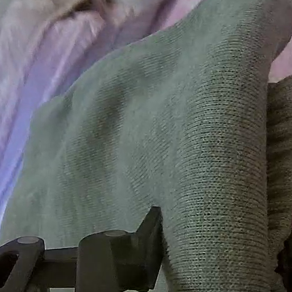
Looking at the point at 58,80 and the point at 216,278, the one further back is the point at 58,80.
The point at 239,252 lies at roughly 94 millimetres from the camera.
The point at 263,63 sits 117 millimetres from the camera.
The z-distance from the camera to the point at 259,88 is 113 millimetres.
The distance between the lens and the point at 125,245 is 99 millimetres.
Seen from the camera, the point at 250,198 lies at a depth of 100 millimetres.
